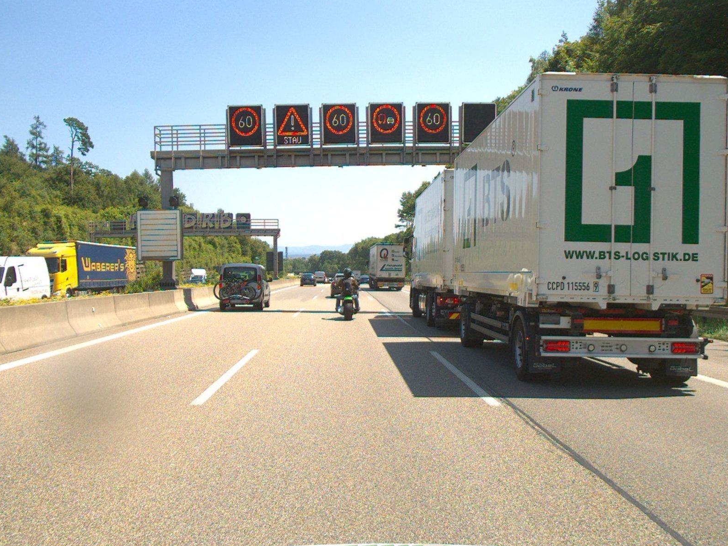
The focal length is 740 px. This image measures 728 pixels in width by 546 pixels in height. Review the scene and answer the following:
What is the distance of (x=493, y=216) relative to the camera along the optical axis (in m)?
12.8

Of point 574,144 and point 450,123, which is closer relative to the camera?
point 574,144

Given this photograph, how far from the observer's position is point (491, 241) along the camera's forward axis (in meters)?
12.9

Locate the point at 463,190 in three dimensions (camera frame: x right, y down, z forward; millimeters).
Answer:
(2143, -1685, 15936)

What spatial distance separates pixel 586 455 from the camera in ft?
21.2

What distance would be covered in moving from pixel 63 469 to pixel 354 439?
2533 millimetres

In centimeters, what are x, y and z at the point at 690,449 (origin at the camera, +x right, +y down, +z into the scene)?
(295, 151, 672)

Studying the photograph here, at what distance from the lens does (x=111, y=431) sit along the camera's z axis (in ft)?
23.4

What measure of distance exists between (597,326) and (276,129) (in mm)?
22767

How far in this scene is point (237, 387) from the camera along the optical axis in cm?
991

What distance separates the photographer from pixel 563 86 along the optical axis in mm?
9135

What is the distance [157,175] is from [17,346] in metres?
17.9

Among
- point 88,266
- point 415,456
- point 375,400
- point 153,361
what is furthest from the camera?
point 88,266

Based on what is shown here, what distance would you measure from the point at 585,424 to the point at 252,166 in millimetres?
24540

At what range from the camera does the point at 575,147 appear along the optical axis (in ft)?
29.9

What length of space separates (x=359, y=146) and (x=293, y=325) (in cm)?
1084

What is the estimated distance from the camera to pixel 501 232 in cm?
1200

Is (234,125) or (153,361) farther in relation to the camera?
(234,125)

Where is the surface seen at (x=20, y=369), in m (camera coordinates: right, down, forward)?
(-5.43, 1.45, 11.68)

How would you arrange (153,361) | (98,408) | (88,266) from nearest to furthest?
(98,408), (153,361), (88,266)

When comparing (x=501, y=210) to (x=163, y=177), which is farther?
(x=163, y=177)

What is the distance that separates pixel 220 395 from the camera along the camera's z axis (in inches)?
369

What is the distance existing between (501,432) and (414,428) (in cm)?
86
